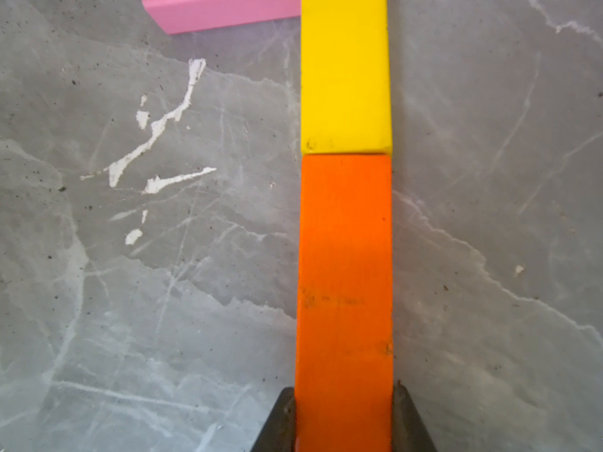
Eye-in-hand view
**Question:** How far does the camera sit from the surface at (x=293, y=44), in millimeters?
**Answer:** ~123 mm

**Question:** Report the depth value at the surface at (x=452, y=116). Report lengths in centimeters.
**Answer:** ~10 cm

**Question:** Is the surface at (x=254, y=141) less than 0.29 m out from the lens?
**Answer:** yes

